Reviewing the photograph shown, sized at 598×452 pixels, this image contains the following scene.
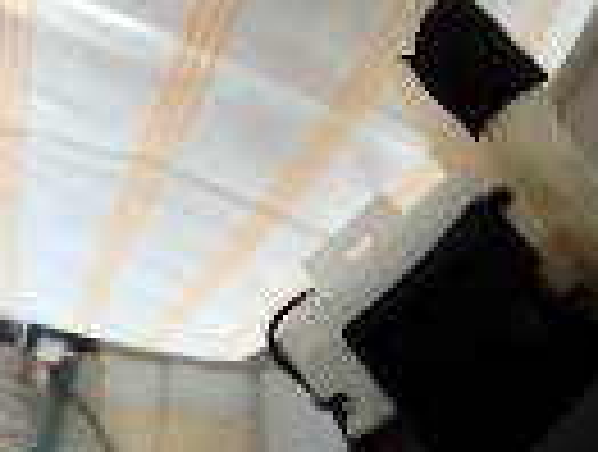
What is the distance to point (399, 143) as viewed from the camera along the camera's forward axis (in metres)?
0.16

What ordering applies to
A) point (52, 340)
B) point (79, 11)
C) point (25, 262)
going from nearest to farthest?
point (79, 11) < point (25, 262) < point (52, 340)

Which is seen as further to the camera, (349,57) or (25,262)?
(25,262)

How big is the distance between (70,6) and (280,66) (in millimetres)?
76

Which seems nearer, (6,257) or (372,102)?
(372,102)

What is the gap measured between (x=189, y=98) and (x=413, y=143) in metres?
0.10

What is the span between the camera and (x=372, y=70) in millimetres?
125

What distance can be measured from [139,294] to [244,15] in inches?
8.01

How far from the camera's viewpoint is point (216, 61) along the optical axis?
10.7cm

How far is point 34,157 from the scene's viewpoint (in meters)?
0.12

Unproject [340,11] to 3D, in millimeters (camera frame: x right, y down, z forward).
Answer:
(17, -68, 103)

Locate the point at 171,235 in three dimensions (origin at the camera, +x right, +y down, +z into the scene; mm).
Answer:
(-66, 7, 182)

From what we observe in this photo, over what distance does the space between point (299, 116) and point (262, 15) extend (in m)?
0.04

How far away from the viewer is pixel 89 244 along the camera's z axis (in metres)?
0.18

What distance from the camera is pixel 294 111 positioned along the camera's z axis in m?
0.13

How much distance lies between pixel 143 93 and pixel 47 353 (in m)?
0.75

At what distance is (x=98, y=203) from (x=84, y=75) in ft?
0.24

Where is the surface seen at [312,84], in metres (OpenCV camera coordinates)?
(0.007, -0.050, 0.124)

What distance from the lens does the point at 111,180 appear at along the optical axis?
14.2cm

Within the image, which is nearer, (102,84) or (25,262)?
(102,84)

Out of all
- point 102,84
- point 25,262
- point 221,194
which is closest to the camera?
point 102,84

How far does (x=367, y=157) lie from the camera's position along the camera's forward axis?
0.16 metres

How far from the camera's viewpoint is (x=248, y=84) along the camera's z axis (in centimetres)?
11.7
